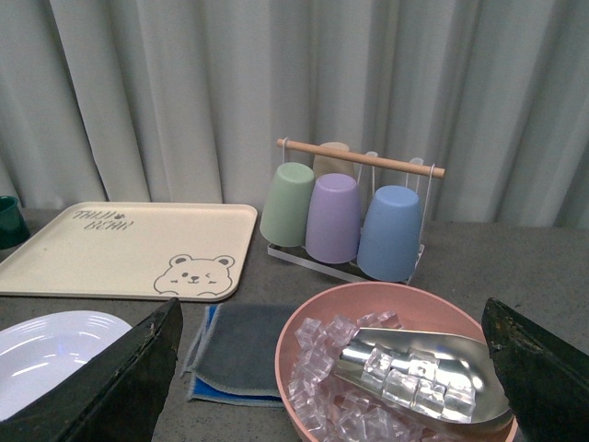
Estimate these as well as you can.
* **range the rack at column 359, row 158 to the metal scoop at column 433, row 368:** 29.9 centimetres
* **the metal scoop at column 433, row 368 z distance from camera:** 31.1 centimetres
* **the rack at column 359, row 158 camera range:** 51.6 centimetres
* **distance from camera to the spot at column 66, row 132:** 65.6 centimetres
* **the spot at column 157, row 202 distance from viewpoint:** 75.3 centimetres
